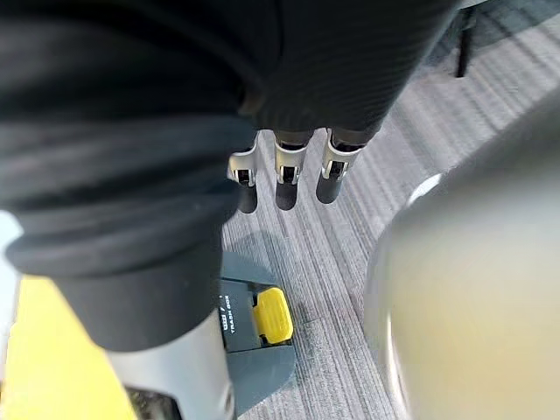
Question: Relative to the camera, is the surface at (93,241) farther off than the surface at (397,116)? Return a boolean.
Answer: false

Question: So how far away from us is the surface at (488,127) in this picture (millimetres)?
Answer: 554mm

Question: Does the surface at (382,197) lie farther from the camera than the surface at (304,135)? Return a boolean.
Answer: true

